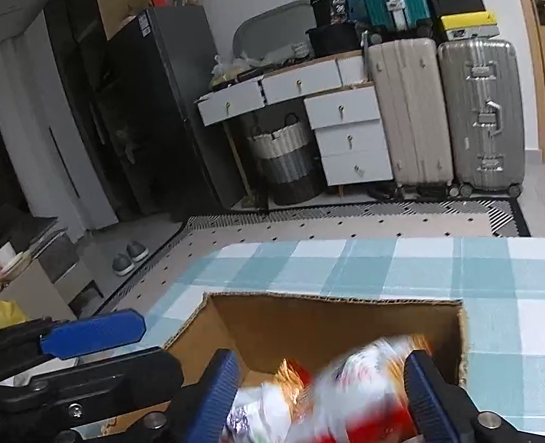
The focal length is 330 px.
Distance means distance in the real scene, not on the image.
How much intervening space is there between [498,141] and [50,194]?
3.936 metres

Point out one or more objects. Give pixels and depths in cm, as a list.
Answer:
- box [338,323]: 21.9 cm

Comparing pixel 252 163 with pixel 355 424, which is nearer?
pixel 355 424

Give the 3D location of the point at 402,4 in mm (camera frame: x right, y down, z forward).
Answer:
(588, -1138, 1310)

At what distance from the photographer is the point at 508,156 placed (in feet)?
4.407

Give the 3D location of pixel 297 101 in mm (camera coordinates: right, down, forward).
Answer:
(136, -779, 2023)

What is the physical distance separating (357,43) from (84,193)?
3001 mm

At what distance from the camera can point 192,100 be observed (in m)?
2.167

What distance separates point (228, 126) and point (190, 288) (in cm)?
188.1

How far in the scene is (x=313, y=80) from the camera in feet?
5.596

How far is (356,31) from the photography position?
1541 mm

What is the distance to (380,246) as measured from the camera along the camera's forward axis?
1.521ft

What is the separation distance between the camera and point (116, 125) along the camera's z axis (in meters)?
2.466

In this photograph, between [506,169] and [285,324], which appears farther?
[506,169]

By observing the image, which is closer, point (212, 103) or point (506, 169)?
point (506, 169)

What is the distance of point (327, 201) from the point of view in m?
2.102

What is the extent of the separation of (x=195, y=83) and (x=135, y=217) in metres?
1.467

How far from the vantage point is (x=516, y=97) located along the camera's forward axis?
46.95 inches
